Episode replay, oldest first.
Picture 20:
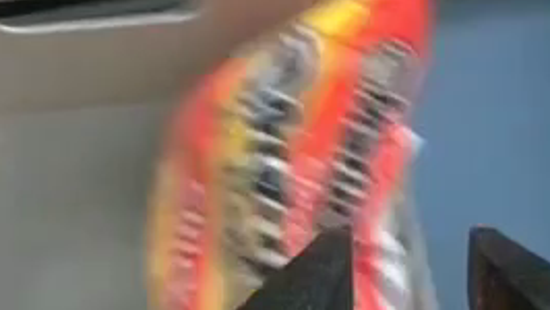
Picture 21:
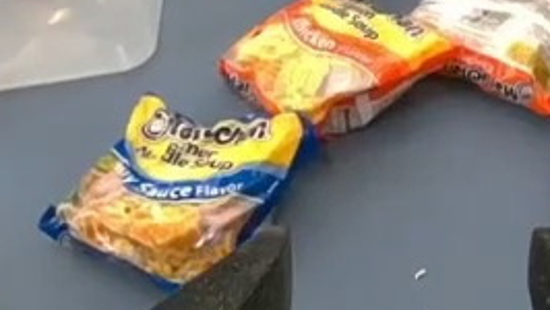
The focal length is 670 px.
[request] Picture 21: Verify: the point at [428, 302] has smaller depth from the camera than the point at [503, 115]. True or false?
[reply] true
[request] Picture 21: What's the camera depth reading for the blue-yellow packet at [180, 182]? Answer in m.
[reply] 0.357
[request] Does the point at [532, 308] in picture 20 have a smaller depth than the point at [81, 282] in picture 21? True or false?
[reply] true
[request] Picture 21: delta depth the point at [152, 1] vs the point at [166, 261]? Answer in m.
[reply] 0.165
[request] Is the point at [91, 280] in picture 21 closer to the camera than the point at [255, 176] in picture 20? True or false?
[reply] false
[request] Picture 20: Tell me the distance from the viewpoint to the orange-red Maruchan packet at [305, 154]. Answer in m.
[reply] 0.139
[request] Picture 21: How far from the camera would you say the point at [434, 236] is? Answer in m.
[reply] 0.346
